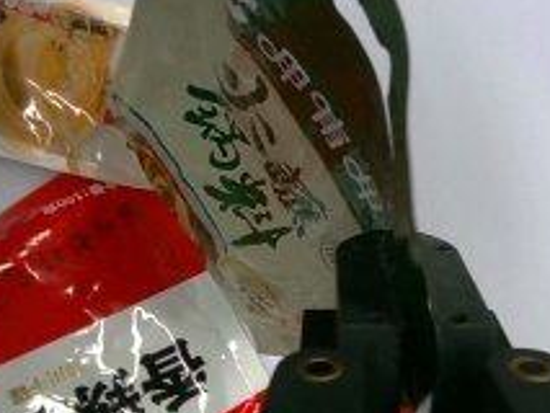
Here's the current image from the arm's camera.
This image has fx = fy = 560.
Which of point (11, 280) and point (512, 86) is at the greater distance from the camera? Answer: That would be point (512, 86).
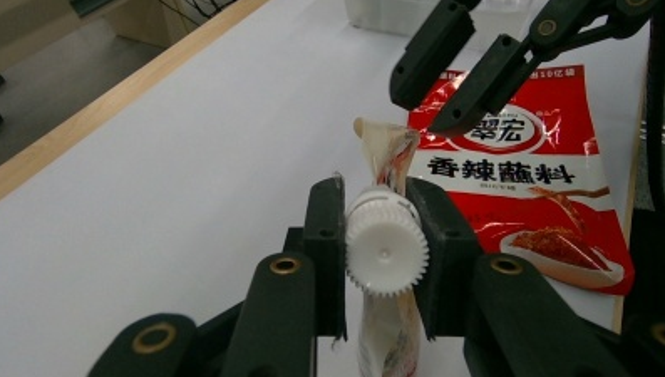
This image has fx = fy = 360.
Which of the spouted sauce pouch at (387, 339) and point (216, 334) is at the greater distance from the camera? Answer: That would be the spouted sauce pouch at (387, 339).
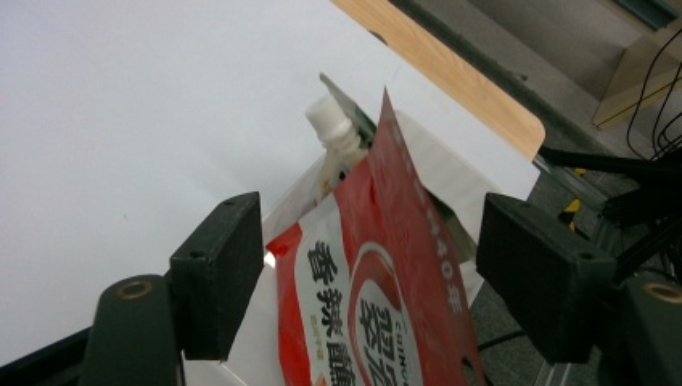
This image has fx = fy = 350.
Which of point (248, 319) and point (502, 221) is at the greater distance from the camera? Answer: That would be point (248, 319).
